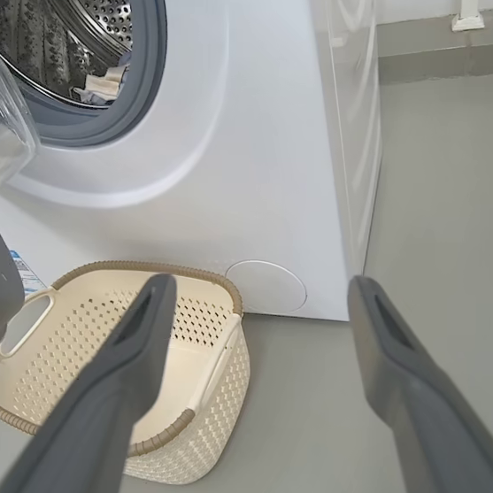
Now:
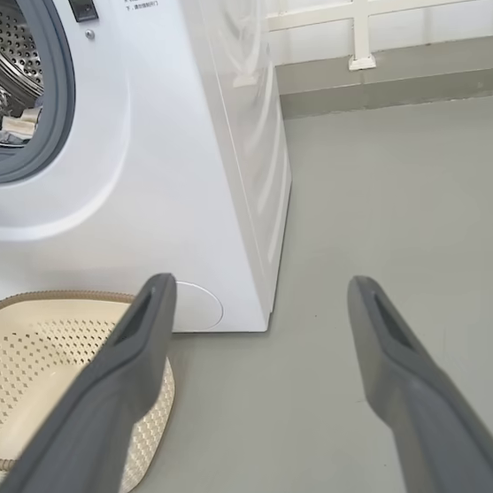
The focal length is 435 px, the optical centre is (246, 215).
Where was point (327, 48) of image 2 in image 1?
[428, 6]
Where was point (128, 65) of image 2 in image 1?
[230, 14]
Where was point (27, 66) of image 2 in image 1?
[110, 24]
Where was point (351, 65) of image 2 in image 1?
[455, 25]
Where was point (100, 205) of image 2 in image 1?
[186, 174]
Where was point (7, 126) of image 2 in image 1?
[91, 85]
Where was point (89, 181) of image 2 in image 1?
[175, 148]
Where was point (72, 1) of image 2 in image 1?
out of view
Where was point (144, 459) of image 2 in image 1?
[222, 448]
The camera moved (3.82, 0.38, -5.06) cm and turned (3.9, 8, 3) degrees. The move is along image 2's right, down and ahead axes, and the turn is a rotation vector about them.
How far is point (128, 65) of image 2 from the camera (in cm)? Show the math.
Same point in image 1: (230, 14)
Lens distortion: small
With the camera's turn undone = (230, 14) rotated by (-3.9, -8, -3) degrees = (160, 49)
Disparity in x = 160 − 128 = 32 px
Pixels from centre = 160 − 246 = -86 px
Depth = (focal length × move right − pixels from centre × move ahead) ÷ disparity = (435 × 3.82 − (-86) × (-5.06)) ÷ 32 = (1661.7 − 435.16) ÷ 32 = 1226.54 ÷ 32 = 38.3 cm
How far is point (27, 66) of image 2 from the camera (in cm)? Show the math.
Same point in image 1: (110, 24)
Lens distortion: small
With the camera's turn undone = (110, 24) rotated by (-3.9, -8, -3) degrees = (35, 58)
Disparity in x = 35 − 27 = 8 px, too small to triangulate
Depth by eye ≈ 68.2 cm
